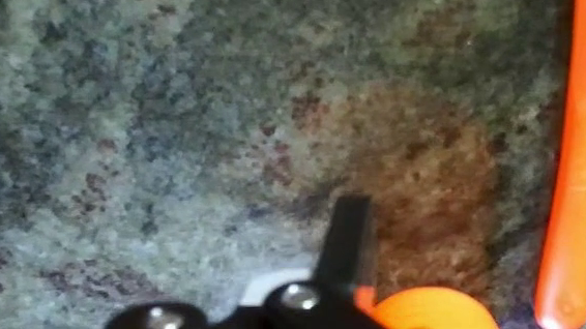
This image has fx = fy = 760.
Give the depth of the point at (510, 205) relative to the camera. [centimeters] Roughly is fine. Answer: 27 centimeters
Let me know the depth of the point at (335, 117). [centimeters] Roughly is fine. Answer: 26 centimeters
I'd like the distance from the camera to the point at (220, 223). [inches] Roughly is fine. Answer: 11 inches
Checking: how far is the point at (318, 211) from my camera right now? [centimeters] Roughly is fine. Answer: 27 centimeters
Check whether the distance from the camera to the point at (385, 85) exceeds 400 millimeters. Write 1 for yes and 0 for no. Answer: 0
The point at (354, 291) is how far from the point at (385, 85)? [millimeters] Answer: 134 millimeters
